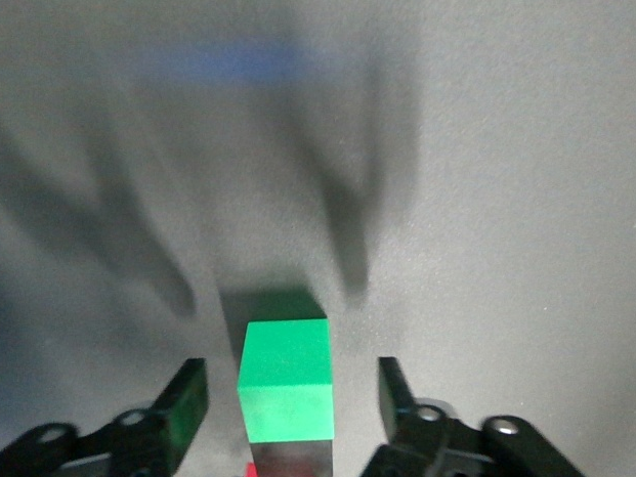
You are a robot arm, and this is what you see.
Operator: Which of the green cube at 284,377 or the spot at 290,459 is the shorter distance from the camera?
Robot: green cube
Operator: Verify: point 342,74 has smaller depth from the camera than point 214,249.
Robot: yes
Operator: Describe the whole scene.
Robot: A green cube sits on a plain grey surface, between the two black fingers of a gripper at the bottom of the view. A bit of red shows at the bottom edge just below the cube. Soft dark shadows and a faint blue smear of light fall across the upper part of the surface.
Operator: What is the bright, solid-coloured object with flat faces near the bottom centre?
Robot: It is a green cube.
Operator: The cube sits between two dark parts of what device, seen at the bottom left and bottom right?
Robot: Gripper
